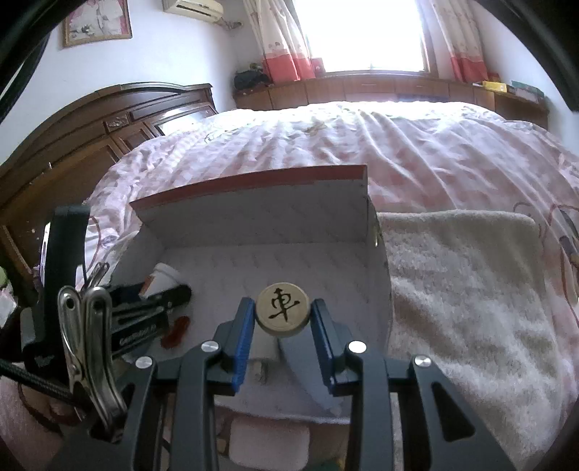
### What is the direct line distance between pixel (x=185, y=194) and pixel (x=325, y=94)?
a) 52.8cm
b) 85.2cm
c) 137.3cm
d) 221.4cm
d)

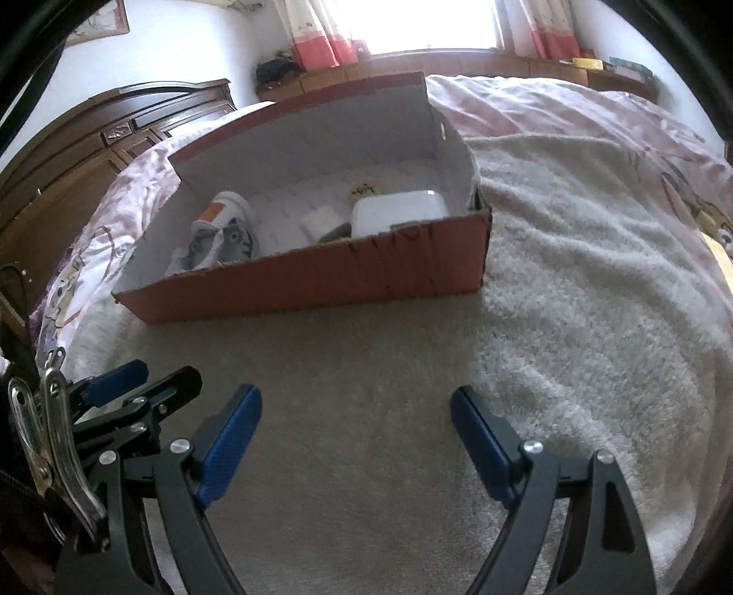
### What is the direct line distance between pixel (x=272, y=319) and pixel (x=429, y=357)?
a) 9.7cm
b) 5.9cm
a)

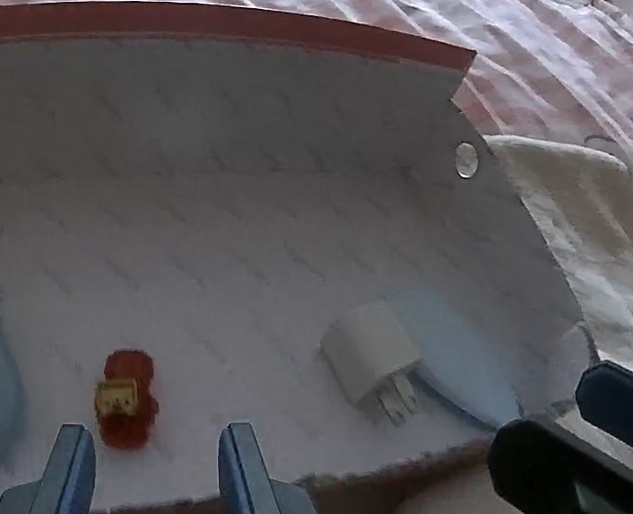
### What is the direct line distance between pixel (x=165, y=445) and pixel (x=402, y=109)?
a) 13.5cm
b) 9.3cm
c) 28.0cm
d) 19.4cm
d)

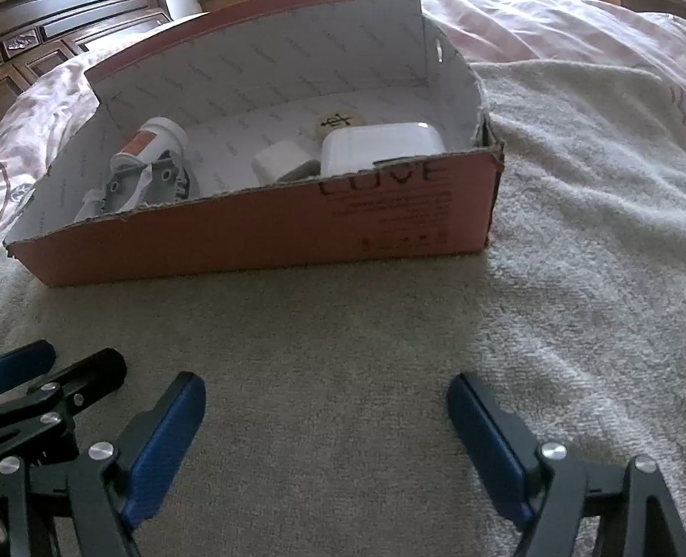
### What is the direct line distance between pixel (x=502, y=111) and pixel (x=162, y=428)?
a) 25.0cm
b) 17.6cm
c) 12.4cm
a)

